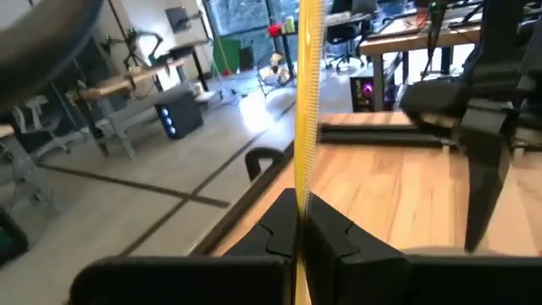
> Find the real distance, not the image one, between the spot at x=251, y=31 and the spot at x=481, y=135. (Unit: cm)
506.1 cm
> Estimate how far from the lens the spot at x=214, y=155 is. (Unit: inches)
110.5 in
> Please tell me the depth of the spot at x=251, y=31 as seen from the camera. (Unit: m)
4.740 m
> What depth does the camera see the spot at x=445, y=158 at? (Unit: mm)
512 mm
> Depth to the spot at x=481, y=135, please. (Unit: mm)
177 mm
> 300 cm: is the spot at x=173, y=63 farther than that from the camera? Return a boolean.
true
